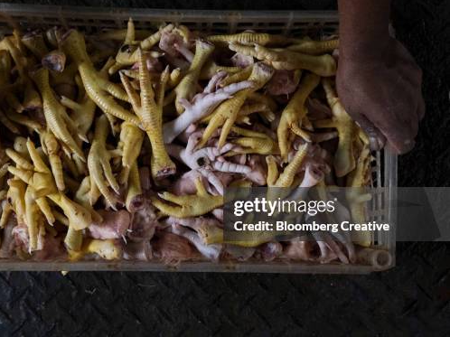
What would a ruler say the yellow chicken foot at (151,116) is, lengthwise in centimeters? Roughly is fine. Answer: It comes to about 16 centimetres.
Estimate the camera's range to the yellow chicken foot at (151,116). Answer in centimeters. Roughly is fine. Answer: It's about 103 centimetres away.
